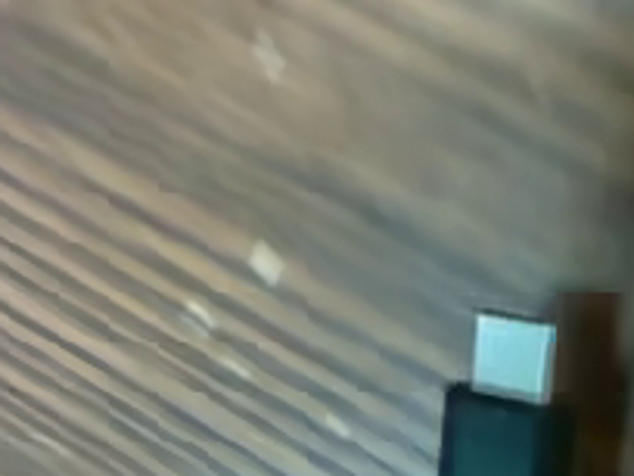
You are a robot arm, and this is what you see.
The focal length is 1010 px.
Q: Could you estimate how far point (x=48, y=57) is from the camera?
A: 12.9 centimeters
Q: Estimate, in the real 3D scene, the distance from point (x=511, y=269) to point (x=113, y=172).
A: 4.9 centimeters
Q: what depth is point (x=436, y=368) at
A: 11.1 centimeters
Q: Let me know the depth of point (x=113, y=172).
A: 12.7 centimeters
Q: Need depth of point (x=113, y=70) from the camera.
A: 12.6 centimeters
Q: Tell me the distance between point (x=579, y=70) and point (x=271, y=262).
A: 4.1 centimeters
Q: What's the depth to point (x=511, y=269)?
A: 10.7 centimeters
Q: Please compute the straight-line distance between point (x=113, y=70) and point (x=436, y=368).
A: 5.1 centimeters
